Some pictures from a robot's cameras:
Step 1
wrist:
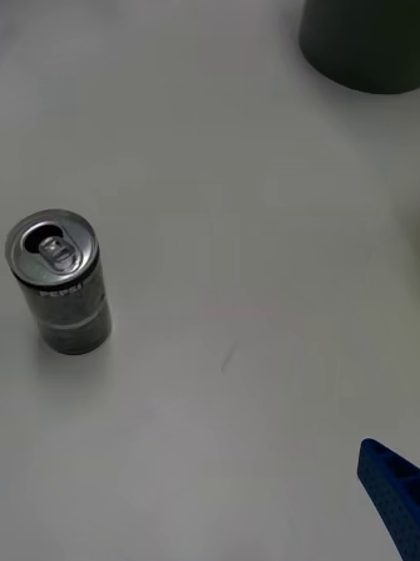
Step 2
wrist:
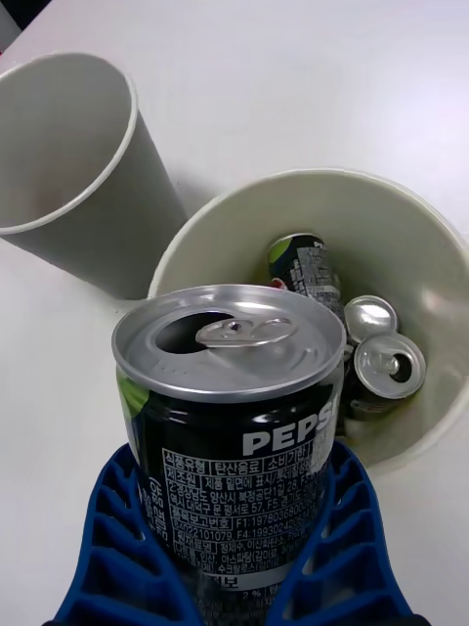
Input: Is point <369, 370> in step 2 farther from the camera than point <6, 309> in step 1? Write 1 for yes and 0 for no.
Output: 0
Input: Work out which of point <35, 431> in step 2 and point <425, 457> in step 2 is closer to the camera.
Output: point <425, 457> in step 2
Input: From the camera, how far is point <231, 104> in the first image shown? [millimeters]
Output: 505 mm
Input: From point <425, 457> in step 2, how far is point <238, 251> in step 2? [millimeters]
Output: 300 mm
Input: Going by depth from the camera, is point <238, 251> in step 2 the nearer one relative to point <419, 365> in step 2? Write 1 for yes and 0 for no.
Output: 0
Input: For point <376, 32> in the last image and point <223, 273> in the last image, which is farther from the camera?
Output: point <376, 32> in the last image
